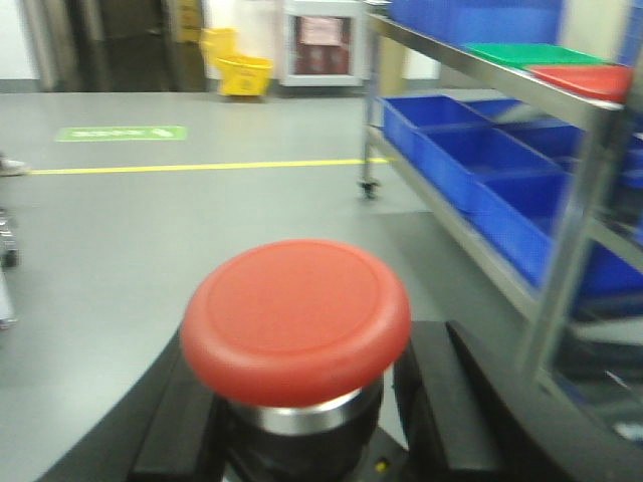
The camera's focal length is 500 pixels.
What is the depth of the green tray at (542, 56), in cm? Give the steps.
Actual size: about 36.6 cm
Endpoints: (478, 56), (596, 56)
Apparent size = 596 - 478 = 118 px
Distance = focal length * actual size / apparent size = 500 * 36.6 / 118 = 155.1 cm
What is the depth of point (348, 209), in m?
2.510
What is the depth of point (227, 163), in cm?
297.2
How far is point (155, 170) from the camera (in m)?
2.823
